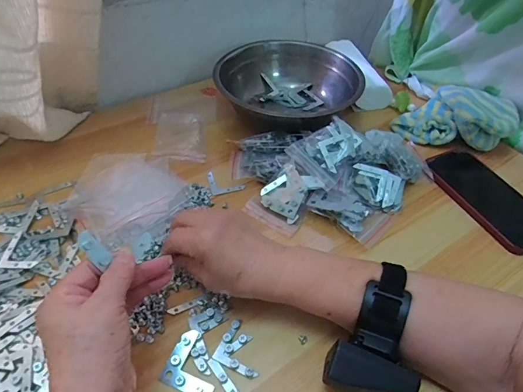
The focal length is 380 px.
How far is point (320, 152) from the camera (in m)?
0.444
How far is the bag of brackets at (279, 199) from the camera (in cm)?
44.5
